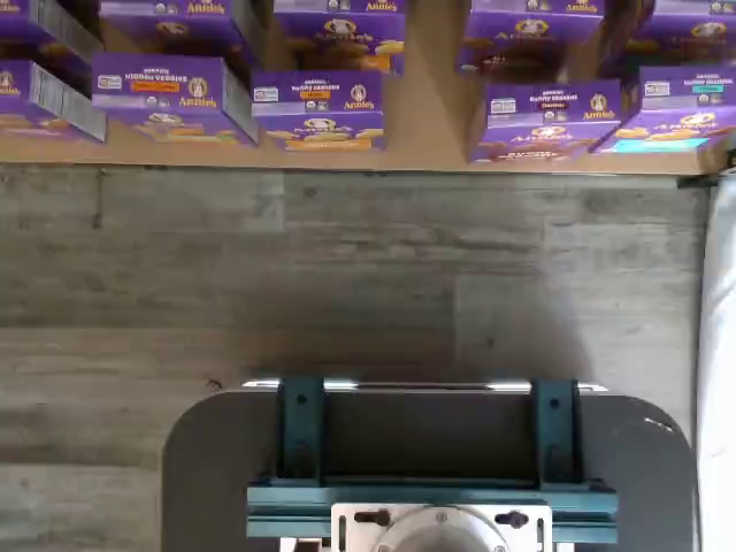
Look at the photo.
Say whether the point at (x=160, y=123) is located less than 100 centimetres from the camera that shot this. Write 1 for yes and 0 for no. 1
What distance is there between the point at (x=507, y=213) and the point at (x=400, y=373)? 27.5 centimetres
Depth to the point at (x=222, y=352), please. 100.4 centimetres
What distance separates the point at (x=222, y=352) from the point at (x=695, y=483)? 63.4 centimetres
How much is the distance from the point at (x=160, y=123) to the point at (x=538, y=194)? 51.4 centimetres
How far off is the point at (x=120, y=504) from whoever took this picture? 101.3 centimetres
